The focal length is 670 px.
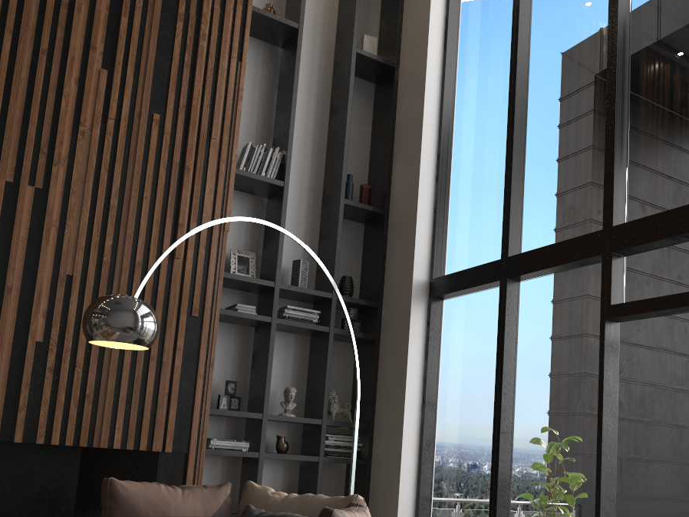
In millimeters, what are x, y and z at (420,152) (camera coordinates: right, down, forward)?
(621, -850, 5665)

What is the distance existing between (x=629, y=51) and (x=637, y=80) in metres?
0.23

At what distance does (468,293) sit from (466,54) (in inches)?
81.5

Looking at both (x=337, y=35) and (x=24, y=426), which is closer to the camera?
(x=24, y=426)

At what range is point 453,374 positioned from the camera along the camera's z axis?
16.7 feet

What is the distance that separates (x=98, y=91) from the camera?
184 inches

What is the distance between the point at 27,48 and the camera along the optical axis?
4540mm

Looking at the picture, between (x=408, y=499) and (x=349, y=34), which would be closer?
(x=408, y=499)

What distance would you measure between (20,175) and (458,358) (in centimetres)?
328

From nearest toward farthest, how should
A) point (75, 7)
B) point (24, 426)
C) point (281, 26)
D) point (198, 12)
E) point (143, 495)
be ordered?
point (143, 495), point (24, 426), point (75, 7), point (198, 12), point (281, 26)

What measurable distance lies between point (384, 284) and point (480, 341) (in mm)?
1129

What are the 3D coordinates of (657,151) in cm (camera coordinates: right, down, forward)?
(177, -59, 396)

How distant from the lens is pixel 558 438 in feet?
13.3

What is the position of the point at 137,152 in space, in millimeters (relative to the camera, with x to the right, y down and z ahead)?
(-1415, -716, 4725)

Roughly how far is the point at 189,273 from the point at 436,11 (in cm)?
315

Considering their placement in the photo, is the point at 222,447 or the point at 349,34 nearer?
the point at 222,447

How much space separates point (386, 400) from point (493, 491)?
1287 millimetres

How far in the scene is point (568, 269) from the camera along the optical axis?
171 inches

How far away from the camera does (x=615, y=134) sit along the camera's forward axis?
413 centimetres

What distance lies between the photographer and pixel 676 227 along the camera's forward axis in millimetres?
3608

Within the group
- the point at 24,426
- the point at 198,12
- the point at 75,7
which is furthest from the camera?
the point at 198,12

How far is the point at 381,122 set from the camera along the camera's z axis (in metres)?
6.27

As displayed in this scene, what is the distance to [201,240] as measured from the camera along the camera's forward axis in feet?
15.9
